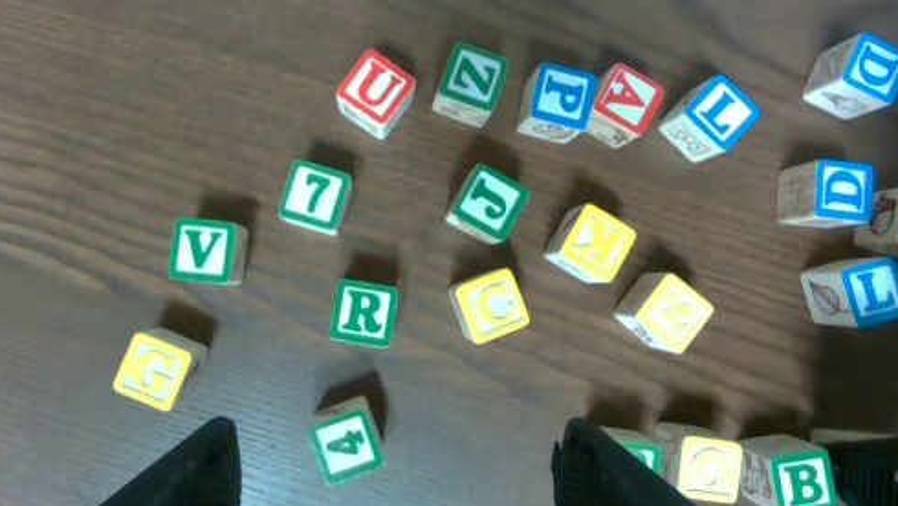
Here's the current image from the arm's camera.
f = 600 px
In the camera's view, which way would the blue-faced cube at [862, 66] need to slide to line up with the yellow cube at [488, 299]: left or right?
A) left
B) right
A)
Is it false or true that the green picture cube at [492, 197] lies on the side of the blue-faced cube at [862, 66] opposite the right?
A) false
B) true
B)
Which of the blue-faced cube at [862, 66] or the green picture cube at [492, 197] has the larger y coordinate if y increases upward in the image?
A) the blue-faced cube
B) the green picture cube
A)
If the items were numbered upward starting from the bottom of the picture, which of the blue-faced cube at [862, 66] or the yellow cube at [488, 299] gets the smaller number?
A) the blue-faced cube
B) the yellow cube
B)
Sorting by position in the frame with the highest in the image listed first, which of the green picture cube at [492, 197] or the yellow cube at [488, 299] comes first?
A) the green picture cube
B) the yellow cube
A)
